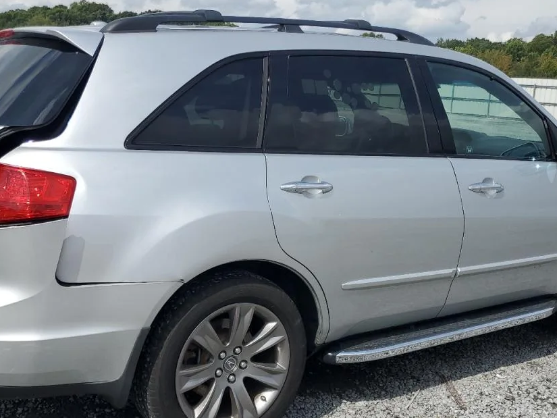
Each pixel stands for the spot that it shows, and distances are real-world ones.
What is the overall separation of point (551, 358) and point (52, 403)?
2972 mm

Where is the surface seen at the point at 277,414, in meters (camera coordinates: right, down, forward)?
(-0.01, 0.95, 3.35)

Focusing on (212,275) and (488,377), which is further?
(488,377)

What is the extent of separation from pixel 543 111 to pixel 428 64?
0.91 m

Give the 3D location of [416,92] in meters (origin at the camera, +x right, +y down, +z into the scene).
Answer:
(0.72, -0.60, 3.83)

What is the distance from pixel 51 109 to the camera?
289 centimetres

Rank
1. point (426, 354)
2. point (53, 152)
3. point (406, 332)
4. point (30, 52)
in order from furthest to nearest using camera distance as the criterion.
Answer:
1. point (426, 354)
2. point (406, 332)
3. point (30, 52)
4. point (53, 152)

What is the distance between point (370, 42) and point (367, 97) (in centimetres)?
35

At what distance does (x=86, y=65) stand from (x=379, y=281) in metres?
1.67

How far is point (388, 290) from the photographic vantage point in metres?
3.61

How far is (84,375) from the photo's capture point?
111 inches

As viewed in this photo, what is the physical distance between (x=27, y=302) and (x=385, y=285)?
1710mm

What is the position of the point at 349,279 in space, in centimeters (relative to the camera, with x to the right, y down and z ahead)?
(33, 33, 344)

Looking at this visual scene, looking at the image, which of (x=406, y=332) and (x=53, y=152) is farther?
(x=406, y=332)

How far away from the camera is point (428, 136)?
3785 mm

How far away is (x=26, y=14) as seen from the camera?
7321 centimetres

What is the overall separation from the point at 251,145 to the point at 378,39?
1167mm

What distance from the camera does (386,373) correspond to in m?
4.19

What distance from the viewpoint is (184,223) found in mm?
2888

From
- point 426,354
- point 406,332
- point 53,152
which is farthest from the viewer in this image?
point 426,354

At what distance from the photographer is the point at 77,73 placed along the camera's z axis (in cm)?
296

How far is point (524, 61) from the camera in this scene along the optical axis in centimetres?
7213
